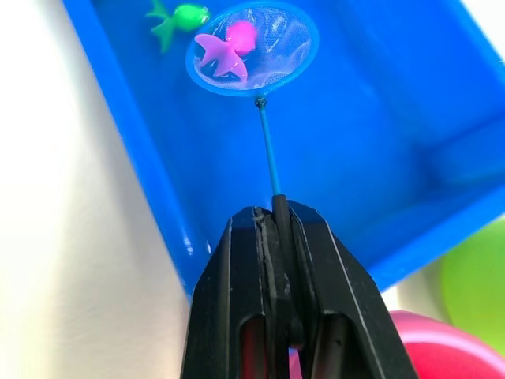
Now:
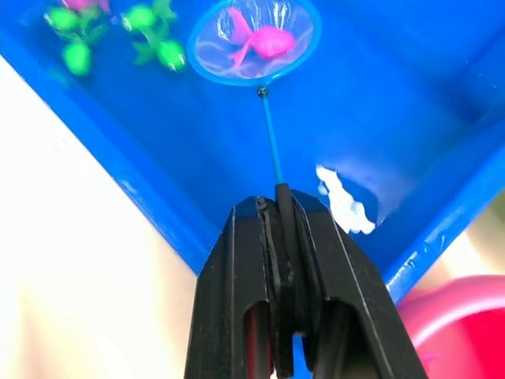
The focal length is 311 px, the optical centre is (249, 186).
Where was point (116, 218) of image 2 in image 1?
[61, 144]
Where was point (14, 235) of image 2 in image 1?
out of view
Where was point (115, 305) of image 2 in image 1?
[23, 238]
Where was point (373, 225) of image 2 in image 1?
hidden
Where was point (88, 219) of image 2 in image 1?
[26, 133]
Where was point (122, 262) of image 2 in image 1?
[50, 193]
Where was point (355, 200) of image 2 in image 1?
moved
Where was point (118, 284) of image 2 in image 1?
[36, 216]
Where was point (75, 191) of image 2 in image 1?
[21, 98]
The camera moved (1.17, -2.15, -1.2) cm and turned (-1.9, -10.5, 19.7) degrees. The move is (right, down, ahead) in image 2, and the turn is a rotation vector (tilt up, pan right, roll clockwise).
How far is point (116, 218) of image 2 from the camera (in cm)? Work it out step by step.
Same point in image 1: (61, 144)
Lens distortion: small
With the camera's turn undone = (61, 144) rotated by (1.9, 10.5, -19.7) degrees = (126, 189)
Shift in y = 189 - 218 = -29 px
Pixels from centre = 189 - 186 = 3 px
Depth = (focal length · move down - pixels from centre · move ahead) / shift = (311 · (-2.15) - 3 · (-1.2)) / (-29) = (-668.65 - (-3.6)) / (-29) = -665.05 / (-29) = 22.9 cm
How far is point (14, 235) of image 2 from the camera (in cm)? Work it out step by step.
Same point in image 1: out of view, so can't triangulate
Depth ≈ 23.5 cm
